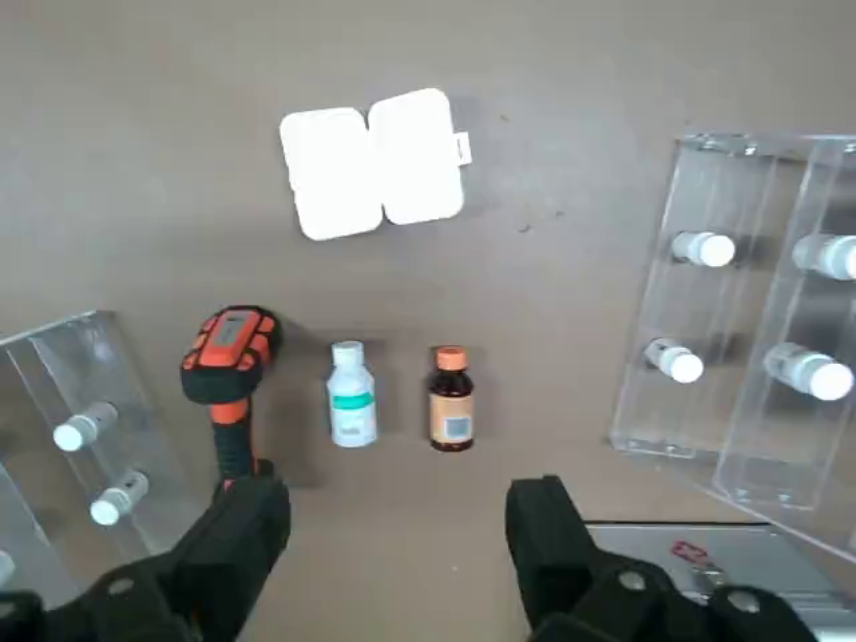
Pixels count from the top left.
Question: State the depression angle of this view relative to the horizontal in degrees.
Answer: 76

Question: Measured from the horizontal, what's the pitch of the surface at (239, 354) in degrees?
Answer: 74

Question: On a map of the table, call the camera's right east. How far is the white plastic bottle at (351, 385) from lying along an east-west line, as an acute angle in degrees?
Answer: 88

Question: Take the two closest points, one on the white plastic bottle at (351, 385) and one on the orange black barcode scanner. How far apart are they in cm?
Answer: 5.1

